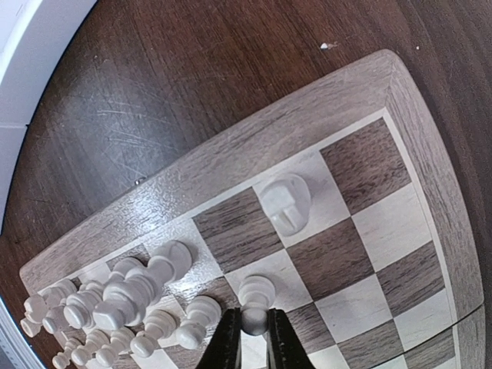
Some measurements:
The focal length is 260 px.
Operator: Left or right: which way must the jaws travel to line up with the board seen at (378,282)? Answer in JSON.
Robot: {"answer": "right"}
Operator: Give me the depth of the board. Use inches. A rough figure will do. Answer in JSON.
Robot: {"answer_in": 4}
